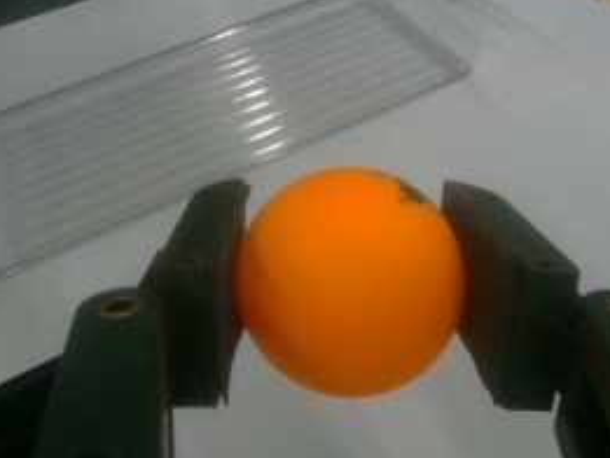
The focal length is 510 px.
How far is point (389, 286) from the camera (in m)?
0.076
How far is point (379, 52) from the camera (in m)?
0.284
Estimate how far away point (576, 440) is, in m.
0.064
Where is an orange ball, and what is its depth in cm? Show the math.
Pixel: (349, 274)
Edge pixels: (350, 169), (350, 396)
Size in pixels = 396 − 169 = 227 px
True size ≈ 3.6 cm
Depth = focal length × true size / size in pixels = 510 × 3.6 / 227 = 8.1 cm
